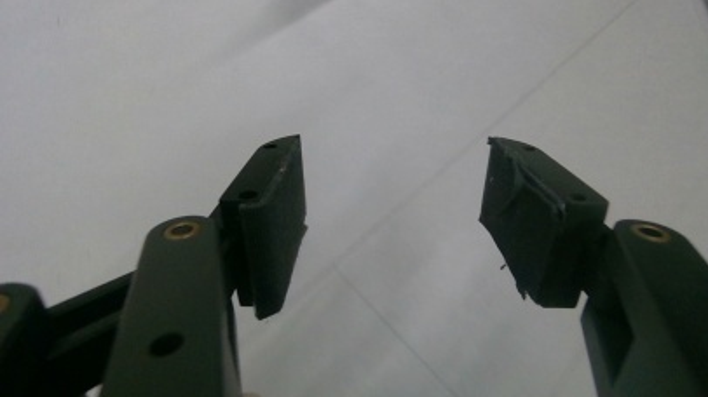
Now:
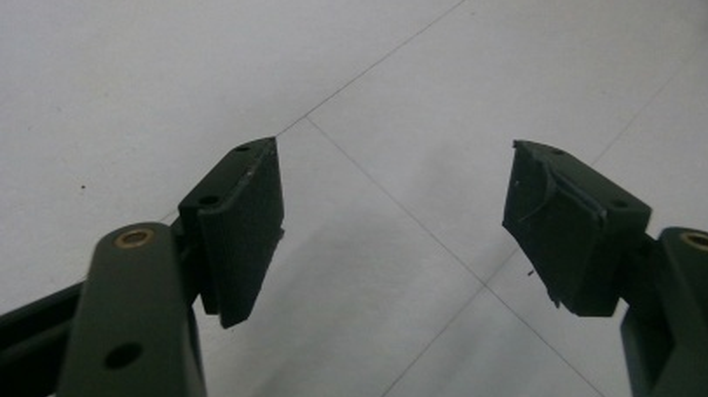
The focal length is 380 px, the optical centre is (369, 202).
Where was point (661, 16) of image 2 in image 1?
[664, 160]
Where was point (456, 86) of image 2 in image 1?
[478, 234]
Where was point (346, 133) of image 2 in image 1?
[375, 288]
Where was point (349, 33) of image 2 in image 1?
[374, 175]
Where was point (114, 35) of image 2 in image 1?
[145, 175]
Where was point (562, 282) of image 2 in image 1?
on the gripper
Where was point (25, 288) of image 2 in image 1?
out of view
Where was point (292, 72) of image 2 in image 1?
[321, 218]
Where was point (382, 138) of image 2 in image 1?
[411, 294]
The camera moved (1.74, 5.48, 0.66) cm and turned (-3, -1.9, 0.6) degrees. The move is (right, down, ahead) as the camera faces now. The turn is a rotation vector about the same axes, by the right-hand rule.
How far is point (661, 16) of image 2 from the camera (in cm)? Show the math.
In image 1: (664, 160)
Lens distortion: small
Without the rotation = (664, 160) rotated by (3, 1.9, -0.6) degrees = (687, 135)
Disparity in y = 135 - 16 = 119 px
Pixels from centre = 135 - 202 = -67 px
Depth = (focal length * move down - pixels from centre * move ahead) / disparity = (380 * 5.48 - (-67) * 0.66) / 119 = (2082.4 - (-44.22)) / 119 = 2126.62 / 119 = 17.9 cm
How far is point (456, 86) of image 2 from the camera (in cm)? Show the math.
In image 1: (478, 234)
Lens distortion: small
Without the rotation = (478, 234) rotated by (3, 1.9, -0.6) degrees = (492, 213)
Disparity in y = 213 - 86 = 127 px
Pixels from centre = 213 - 202 = 11 px
Depth = (focal length * move down - pixels from centre * move ahead) / disparity = (380 * 5.48 - 11 * 0.66) / 127 = (2082.4 - 7.26) / 127 = 2075.14 / 127 = 16.3 cm
